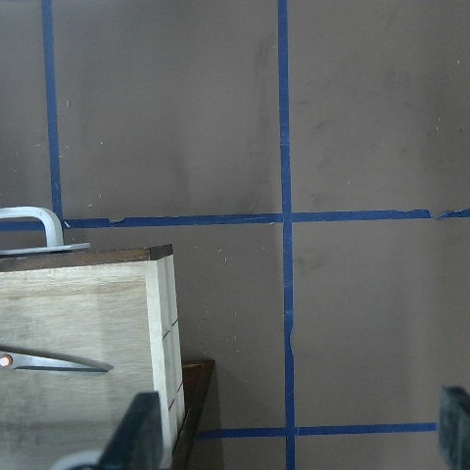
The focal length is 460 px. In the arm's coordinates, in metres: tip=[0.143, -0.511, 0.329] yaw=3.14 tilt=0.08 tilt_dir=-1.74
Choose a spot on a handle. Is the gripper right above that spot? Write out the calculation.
Handle: at (43, 214)
Spot straight below the gripper: (272, 283)
Error right in the picture ≈ -0.166 m
Error up in the picture ≈ 0.073 m
Picture right, in the arm's axes = (cos(yaw), sin(yaw)) = (cos(3.14), sin(3.14)) = (-1.000, 0.002)
Picture up, in the arm's axes = (-sin(yaw), cos(yaw)) = (-0.002, -1.000)
Move = error right * picture right + error up * picture up = -0.166 * (-1.000, 0.002) + 0.073 * (-0.002, -1.000) = (0.166, -0.073) m
New position = tip + move = (0.143, -0.511) + (0.166, -0.073) = (0.309, -0.584) m
Length of the move = sqrt(0.166^2 + (-0.073)^2) = 0.181 m
Lined up (within 0.02 m)? 0.181 >= 0.02, so no
